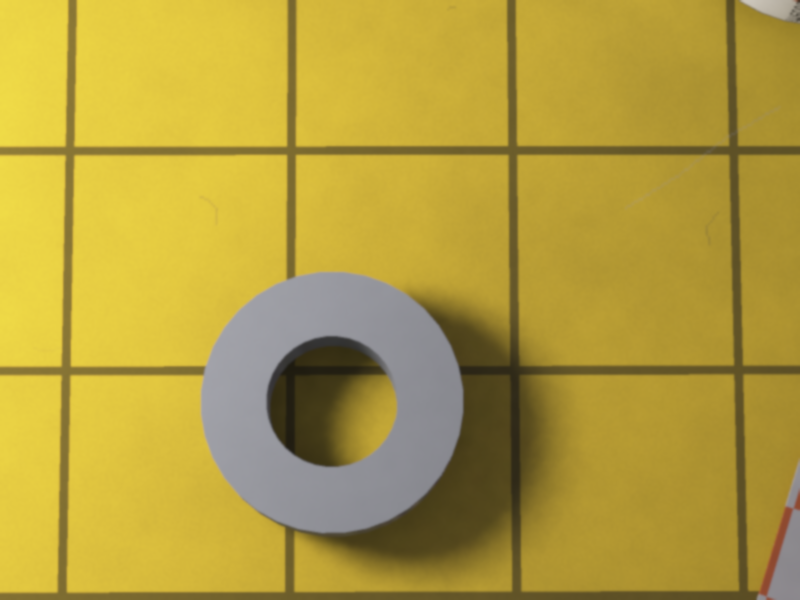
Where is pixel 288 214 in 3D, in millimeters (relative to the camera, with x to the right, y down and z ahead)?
(-28, -22, 610)

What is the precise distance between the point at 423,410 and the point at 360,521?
0.031m

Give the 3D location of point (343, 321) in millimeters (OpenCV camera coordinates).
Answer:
(-14, 5, 587)

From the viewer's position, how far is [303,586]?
1.957 ft

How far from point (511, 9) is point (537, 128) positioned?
0.032 m

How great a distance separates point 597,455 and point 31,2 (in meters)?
0.185

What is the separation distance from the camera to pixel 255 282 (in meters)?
0.607

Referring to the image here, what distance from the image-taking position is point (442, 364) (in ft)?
1.921

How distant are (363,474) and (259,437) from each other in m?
0.027

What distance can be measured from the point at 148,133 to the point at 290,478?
9.9 centimetres

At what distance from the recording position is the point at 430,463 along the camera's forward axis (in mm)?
582

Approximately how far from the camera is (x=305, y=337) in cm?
58.6

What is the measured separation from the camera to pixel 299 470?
1.908 ft

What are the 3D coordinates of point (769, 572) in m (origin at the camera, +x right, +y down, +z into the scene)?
(0.091, 0.067, 0.596)

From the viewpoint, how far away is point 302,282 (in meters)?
0.588

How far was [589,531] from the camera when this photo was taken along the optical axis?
599mm

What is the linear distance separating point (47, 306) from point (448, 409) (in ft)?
0.347

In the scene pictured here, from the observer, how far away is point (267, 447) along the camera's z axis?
0.582 meters
